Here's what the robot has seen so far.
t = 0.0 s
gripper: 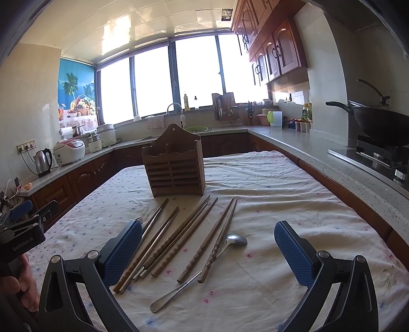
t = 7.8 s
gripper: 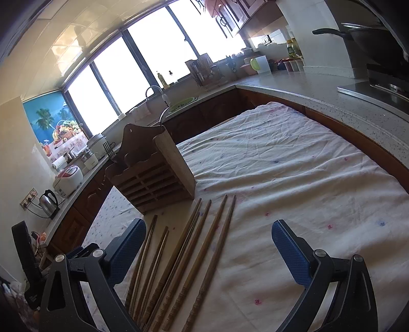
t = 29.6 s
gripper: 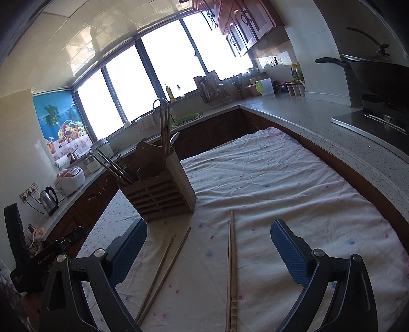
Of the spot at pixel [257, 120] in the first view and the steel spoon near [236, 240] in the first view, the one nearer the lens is the steel spoon near [236, 240] in the first view.
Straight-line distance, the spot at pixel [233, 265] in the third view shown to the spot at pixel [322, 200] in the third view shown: 19 centimetres.
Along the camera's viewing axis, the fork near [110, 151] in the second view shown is 31 centimetres out.
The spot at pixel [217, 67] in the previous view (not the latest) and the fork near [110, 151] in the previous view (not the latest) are 148 centimetres apart.
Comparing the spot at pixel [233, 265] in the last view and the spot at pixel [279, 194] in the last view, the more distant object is the spot at pixel [279, 194] in the last view.
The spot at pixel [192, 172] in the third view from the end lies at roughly 38 centimetres from the camera.
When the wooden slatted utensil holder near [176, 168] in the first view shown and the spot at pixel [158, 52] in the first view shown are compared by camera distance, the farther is the spot at pixel [158, 52] in the first view shown.
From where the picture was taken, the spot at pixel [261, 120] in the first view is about 171 centimetres away.
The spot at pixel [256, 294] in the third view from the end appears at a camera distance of 14 centimetres.
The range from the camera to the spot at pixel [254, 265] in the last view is 19 centimetres.
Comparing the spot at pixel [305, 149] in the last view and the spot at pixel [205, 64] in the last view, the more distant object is the spot at pixel [205, 64] in the last view.
